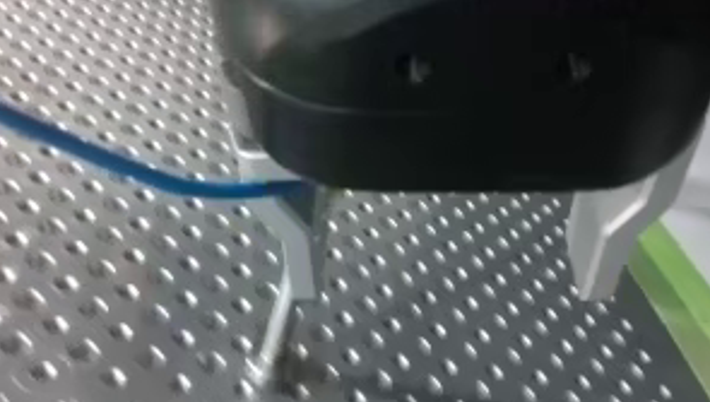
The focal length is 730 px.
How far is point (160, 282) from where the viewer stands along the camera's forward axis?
0.275 m

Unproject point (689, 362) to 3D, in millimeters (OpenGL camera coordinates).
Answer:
(154, -74, -325)

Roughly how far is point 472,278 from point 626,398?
0.275 feet

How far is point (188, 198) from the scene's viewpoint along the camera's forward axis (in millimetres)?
320

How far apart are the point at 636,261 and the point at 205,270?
23.4cm

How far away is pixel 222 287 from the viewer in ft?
0.930

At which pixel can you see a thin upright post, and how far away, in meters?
(270, 340), 0.241 meters

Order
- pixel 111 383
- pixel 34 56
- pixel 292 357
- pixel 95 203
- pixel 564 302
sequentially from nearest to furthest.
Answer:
1. pixel 111 383
2. pixel 292 357
3. pixel 95 203
4. pixel 564 302
5. pixel 34 56

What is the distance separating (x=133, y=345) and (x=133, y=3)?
0.289 m

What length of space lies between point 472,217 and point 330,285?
0.107 meters

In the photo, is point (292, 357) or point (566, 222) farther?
point (566, 222)

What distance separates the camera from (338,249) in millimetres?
321

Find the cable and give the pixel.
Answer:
[58, 143]

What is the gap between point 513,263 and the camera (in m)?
0.352

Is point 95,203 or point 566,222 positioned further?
point 566,222

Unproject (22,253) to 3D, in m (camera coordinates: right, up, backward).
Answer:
(-0.117, -0.019, -0.266)

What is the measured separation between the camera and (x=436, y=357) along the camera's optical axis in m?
0.281

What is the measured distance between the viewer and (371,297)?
0.985ft

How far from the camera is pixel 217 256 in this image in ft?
0.981
